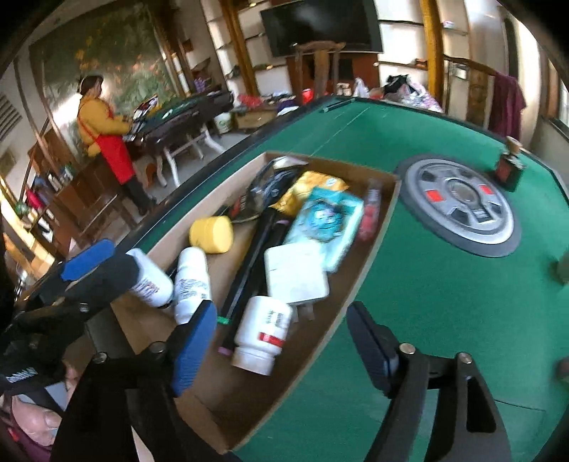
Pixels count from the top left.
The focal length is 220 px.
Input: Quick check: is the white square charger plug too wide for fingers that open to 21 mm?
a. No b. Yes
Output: b
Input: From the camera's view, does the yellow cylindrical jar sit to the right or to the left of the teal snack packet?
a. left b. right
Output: a
